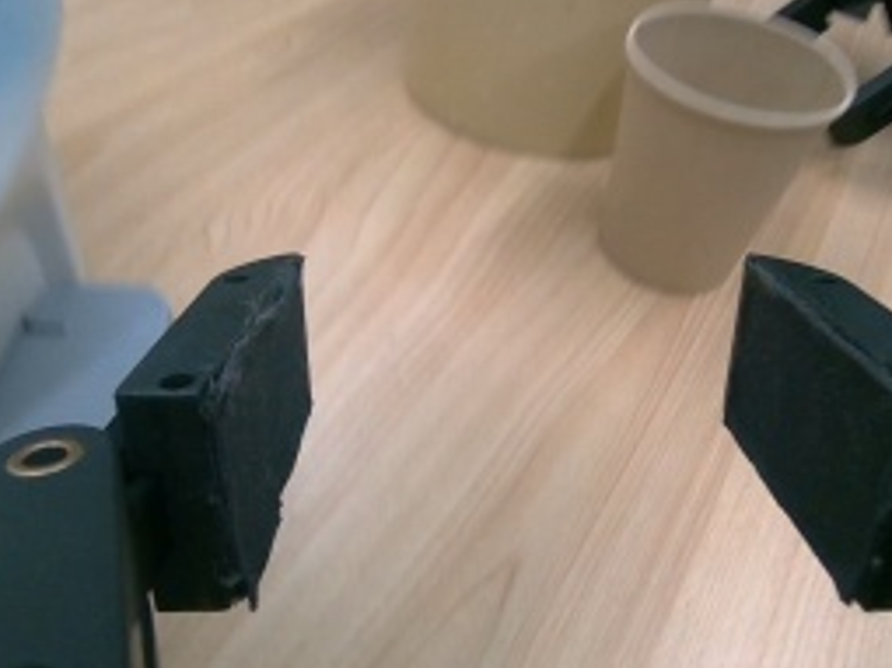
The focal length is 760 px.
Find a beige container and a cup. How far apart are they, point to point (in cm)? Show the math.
Beige container: pixel (550, 8), depth: about 28.5 cm
Cup: pixel (718, 138), depth: about 22.8 cm
Gap in the image plane: about 7.7 cm
Depth gap = 28.5 - 22.8 = 5.7 cm
Distance = sqrt(gap in the image plane^2 + depth gap^2) = sqrt(7.7^2 + 5.7^2) = 9.6 cm
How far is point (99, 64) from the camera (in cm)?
35.1
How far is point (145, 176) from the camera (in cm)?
29.7
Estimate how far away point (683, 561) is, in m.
0.210
